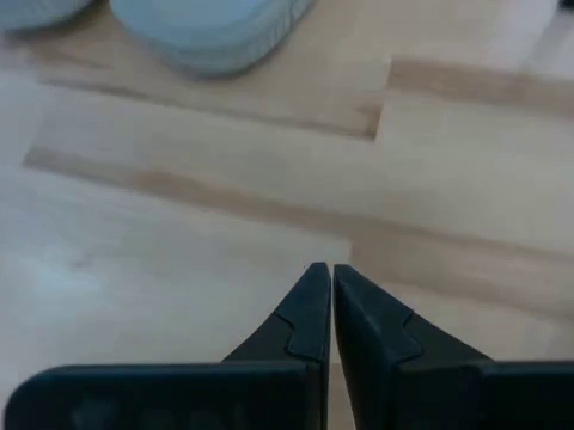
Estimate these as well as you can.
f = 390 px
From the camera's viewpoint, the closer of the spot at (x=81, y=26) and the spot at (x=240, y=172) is the spot at (x=240, y=172).
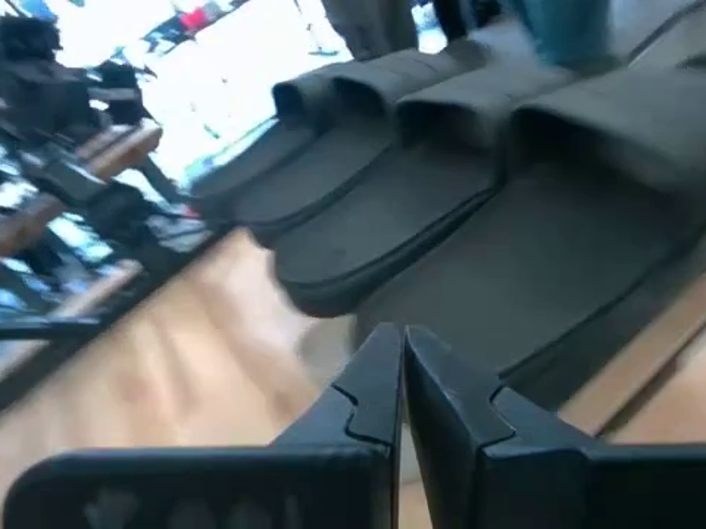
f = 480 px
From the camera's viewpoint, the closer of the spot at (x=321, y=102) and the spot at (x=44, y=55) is the spot at (x=321, y=102).
